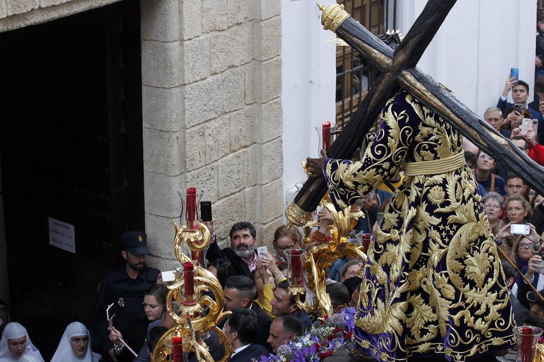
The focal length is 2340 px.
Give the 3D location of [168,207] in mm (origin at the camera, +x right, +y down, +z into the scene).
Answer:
(-706, 184, 15951)

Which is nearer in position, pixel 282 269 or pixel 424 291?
pixel 424 291

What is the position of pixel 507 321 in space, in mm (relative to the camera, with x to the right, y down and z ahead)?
(1082, 645, 10765)

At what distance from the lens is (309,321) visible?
13027 mm

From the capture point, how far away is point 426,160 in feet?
34.8

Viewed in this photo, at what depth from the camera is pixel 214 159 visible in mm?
16382

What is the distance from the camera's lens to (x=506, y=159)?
31.5 feet

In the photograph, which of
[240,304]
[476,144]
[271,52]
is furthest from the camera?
[271,52]

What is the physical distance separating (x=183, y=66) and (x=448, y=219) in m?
5.23

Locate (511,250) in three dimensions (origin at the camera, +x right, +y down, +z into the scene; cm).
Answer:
(160, 47, 1568)

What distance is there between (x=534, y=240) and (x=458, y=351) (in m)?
4.90

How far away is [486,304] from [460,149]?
2.36ft

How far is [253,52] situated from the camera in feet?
55.4

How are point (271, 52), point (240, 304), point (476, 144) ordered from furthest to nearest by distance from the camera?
point (271, 52), point (240, 304), point (476, 144)

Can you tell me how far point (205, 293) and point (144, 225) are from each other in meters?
5.26

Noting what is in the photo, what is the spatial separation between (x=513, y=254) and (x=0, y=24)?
4195 mm

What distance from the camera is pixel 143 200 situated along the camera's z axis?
53.3ft

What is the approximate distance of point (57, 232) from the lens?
672 inches

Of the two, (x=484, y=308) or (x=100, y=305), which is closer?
(x=484, y=308)

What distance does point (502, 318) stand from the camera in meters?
10.7

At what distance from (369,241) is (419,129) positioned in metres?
2.24

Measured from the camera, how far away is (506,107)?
23020 mm

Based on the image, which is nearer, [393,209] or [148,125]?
[393,209]
